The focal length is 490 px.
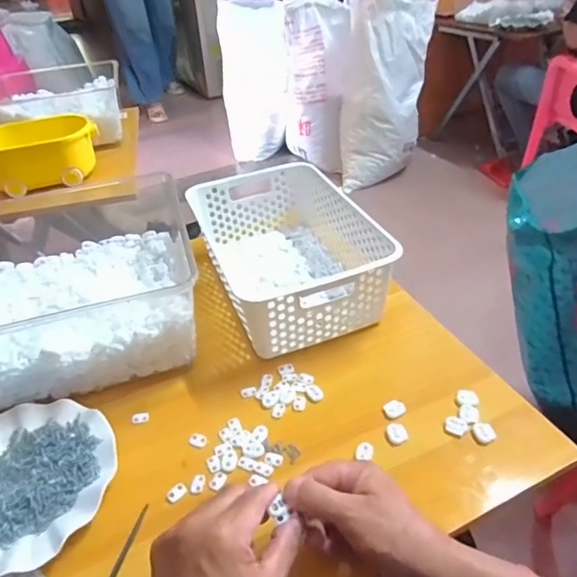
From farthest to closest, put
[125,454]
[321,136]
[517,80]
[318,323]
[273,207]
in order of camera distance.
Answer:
[321,136] > [517,80] > [273,207] > [318,323] > [125,454]

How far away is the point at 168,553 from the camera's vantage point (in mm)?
340

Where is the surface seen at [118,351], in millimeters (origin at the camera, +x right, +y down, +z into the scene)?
(-189, 70, 548)

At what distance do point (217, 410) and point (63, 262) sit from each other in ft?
1.149

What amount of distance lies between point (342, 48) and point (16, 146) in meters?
1.387

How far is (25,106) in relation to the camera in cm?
120.2

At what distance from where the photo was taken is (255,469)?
1.613 feet

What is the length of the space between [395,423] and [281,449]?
12.3cm

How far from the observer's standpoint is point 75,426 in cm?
52.9

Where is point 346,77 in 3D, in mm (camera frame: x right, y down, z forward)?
(224, -813, 1904)

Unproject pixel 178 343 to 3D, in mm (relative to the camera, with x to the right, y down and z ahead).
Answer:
(-126, 64, 567)

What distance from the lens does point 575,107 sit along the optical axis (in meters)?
1.669

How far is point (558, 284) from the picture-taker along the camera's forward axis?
752mm

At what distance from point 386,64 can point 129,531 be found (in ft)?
5.752

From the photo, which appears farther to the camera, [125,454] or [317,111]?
[317,111]

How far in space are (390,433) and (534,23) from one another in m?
1.777

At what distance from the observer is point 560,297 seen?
763mm

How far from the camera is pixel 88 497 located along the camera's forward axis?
47.0 centimetres

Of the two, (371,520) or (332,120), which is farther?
(332,120)

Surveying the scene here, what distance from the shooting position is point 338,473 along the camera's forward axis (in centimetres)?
40.1

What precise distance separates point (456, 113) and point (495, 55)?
1.238 feet

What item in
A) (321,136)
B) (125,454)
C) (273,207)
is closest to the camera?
(125,454)
